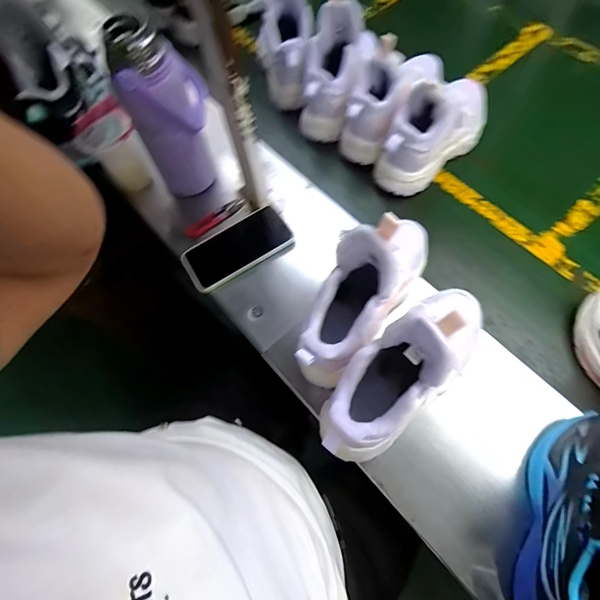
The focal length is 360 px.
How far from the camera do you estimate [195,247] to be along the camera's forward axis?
549 millimetres

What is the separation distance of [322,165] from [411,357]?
463mm

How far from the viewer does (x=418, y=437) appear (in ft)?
1.42

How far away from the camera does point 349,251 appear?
14.55 inches

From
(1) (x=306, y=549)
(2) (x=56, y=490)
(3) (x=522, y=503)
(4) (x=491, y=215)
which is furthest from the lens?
(4) (x=491, y=215)

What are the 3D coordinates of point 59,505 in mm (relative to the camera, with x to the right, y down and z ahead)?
(-105, 89, 155)

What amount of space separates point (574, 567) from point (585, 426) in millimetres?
146

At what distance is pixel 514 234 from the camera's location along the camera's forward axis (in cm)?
55.2

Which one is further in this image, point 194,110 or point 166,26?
point 166,26

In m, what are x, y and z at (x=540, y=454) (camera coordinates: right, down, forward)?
(0.269, 0.172, 0.399)

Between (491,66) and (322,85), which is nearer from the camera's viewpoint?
(322,85)

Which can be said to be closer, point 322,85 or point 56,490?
point 56,490

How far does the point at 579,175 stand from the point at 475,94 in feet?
0.95

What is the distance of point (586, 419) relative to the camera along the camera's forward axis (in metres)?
0.39

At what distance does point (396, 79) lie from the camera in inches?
21.44

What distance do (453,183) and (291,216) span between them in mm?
274

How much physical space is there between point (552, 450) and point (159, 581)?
408 millimetres

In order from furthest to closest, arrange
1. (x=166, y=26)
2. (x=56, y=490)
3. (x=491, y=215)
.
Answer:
(x=166, y=26), (x=491, y=215), (x=56, y=490)

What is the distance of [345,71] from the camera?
575 millimetres

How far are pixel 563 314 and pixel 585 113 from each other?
1.487ft

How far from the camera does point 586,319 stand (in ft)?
1.52

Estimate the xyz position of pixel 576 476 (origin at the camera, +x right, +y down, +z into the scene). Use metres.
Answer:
(0.273, 0.175, 0.354)

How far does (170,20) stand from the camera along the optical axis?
0.79 metres
